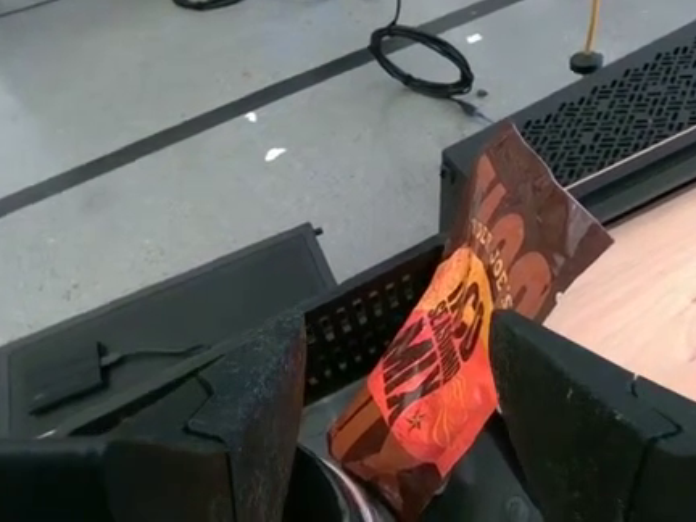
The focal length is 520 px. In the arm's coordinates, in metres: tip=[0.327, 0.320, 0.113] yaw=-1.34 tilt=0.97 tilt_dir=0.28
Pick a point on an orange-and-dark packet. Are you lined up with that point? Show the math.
Orange-and-dark packet: pixel (529, 239)
Spot straight below the gripper: (396, 413)
Gap right in the image ≈ 0.035 m
Gap up in the image ≈ 0.027 m
Image right, in the arm's axes = (cos(yaw), sin(yaw)) = (cos(-1.34), sin(-1.34)) = (0.229, -0.973)
Image up, in the arm's axes = (-sin(yaw), cos(yaw)) = (0.973, 0.229)
Move = gap right × image right + gap up × image up = 0.035 × (0.229, -0.973) + 0.027 × (0.973, 0.229) = (0.034, -0.028) m
Target = tip + move = (0.327, 0.320) + (0.034, -0.028) = (0.361, 0.292) m
Distance to move = √(0.034² + (-0.028)²) = 0.044 m
Lined up (within 0.02 m)? 0.044 ≥ 0.02, so no
